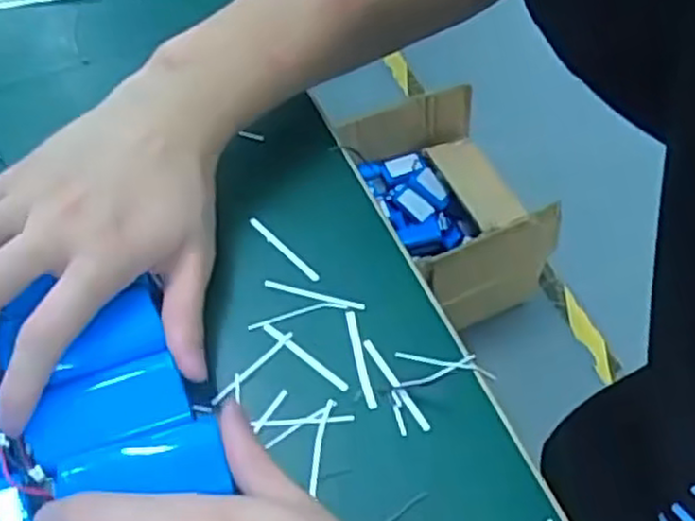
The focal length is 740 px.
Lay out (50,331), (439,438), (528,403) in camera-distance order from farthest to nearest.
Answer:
(528,403)
(439,438)
(50,331)

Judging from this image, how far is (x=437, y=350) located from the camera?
348 millimetres

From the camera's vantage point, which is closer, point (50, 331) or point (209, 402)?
point (50, 331)

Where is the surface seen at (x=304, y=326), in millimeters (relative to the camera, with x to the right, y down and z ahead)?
(-21, 32, 355)

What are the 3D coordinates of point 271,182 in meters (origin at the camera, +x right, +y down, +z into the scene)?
(-0.042, -0.043, 0.411)

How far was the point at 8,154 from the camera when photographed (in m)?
0.411

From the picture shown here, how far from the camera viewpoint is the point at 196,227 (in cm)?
33.7

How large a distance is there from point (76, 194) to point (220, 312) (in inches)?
3.41

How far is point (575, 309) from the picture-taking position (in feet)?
3.787

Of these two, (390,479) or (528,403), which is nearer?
(390,479)

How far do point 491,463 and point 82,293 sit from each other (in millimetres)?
189

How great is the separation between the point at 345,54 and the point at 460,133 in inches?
29.85

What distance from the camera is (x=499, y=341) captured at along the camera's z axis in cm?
113.9

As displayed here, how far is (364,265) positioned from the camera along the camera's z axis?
1.240ft

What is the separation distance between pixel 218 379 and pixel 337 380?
54 mm

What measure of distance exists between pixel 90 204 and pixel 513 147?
2.912 feet

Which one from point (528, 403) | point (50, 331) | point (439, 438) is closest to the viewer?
point (50, 331)

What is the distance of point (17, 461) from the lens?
295mm

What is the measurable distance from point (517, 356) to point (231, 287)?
2.732 ft

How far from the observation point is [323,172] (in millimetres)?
408

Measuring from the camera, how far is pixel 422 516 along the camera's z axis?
30.9 centimetres

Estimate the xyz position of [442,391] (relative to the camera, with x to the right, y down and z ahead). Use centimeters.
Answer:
(4.3, 6.0, 33.9)
